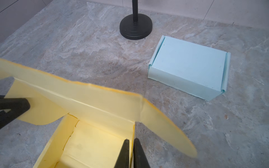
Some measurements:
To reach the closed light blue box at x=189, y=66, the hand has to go right.
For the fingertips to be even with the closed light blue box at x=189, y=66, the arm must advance 14.5 cm.
